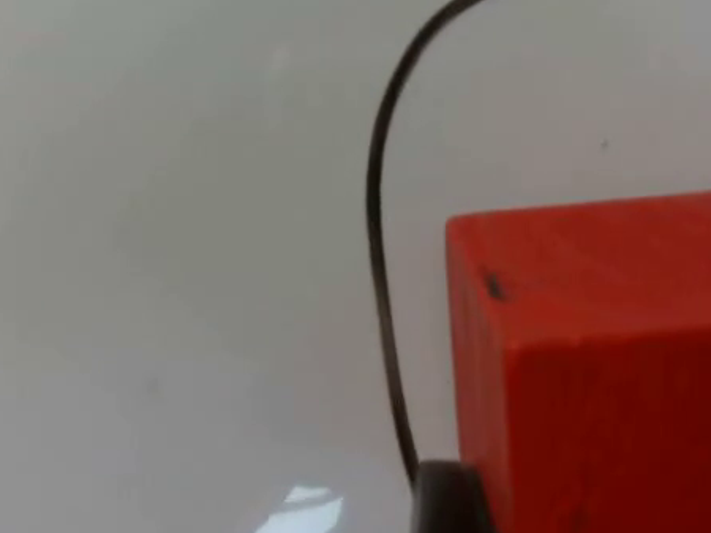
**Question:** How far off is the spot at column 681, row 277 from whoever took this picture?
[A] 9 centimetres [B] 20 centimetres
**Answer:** A

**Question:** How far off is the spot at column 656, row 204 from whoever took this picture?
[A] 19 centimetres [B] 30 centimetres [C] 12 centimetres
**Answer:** C

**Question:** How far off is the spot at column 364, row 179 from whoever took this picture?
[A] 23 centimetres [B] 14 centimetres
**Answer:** B

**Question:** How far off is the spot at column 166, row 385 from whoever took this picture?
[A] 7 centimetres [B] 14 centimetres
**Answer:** B

